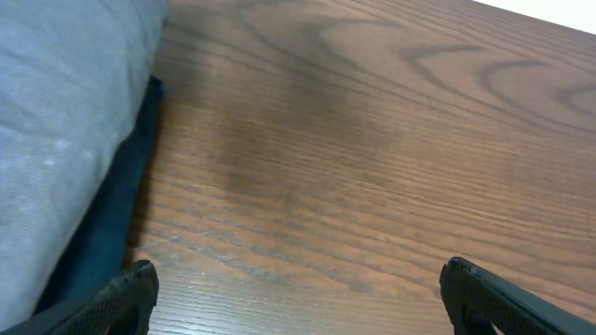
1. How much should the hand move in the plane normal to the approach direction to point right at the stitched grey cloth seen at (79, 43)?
left: 11.3 cm / up: 6.2 cm
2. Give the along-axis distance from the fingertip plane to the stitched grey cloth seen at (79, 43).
9.5 cm
